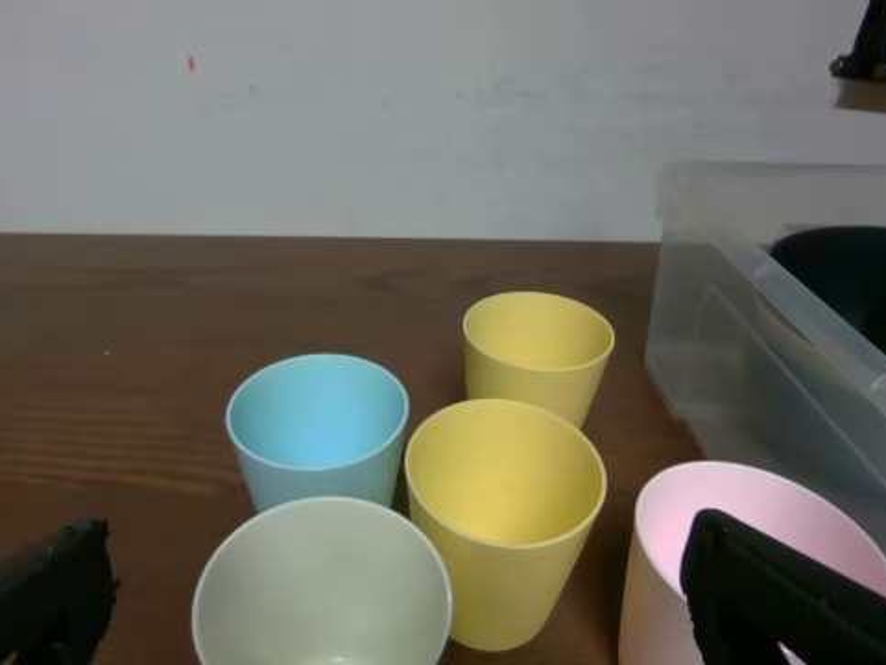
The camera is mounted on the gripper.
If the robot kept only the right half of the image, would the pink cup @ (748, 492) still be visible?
yes
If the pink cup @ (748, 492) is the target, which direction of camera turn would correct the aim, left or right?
right
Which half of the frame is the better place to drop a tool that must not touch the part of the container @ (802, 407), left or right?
left
